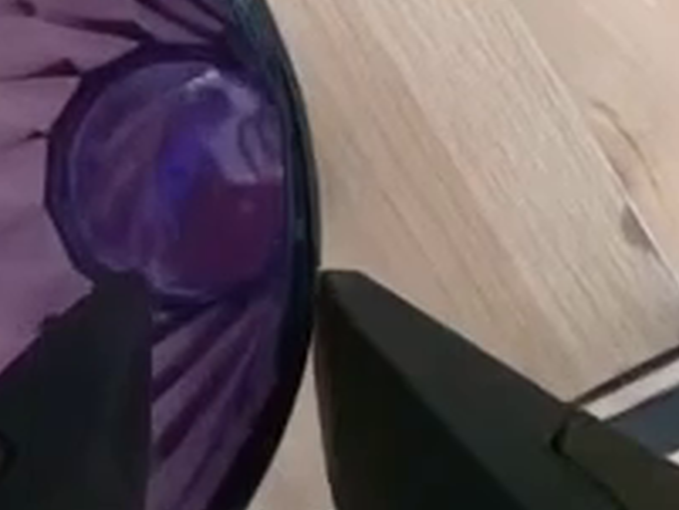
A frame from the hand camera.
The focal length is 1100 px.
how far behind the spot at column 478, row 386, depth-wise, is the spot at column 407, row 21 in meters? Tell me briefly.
Something like 0.16 metres.
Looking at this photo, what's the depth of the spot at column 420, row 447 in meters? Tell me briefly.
0.08 metres, roughly.
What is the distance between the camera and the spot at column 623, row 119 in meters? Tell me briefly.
Maybe 0.39 metres.
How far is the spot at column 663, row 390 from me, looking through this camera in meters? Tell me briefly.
Around 0.22 metres.
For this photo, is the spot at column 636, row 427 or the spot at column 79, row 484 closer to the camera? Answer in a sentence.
Pretty sure it's the spot at column 79, row 484.
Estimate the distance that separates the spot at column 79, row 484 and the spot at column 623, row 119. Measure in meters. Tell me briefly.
About 0.35 metres.
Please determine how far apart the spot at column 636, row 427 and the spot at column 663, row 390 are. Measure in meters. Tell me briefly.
~0.01 metres
